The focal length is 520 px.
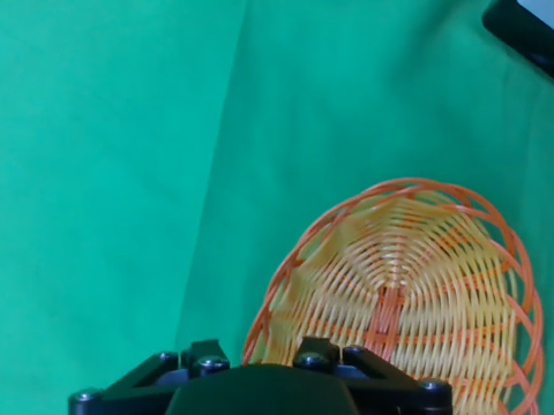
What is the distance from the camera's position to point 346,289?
28.1 cm

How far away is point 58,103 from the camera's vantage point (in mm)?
280

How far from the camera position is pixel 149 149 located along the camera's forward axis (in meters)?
0.284

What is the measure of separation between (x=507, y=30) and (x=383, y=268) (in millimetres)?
150

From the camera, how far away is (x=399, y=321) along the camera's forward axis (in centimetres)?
28.5

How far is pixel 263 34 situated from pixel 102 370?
0.203 m

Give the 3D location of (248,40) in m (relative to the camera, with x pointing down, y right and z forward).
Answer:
(-0.093, -0.016, 0.291)

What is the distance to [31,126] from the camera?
0.912ft

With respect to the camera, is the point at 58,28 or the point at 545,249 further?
the point at 545,249

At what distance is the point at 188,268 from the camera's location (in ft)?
0.931

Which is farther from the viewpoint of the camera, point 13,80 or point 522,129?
point 522,129

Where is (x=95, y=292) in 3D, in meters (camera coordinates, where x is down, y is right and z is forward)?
(0.045, -0.097, 0.278)

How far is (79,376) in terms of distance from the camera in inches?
10.88

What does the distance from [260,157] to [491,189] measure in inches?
5.27

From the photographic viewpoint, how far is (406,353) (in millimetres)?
284

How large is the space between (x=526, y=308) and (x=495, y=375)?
0.039 m

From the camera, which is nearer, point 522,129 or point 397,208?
point 397,208

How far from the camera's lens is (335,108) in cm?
29.4

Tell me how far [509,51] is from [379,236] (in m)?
0.135

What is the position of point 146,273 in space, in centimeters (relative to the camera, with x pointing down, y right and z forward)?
(3.6, -7.1, 28.1)

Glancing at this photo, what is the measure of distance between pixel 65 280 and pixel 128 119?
0.093 m
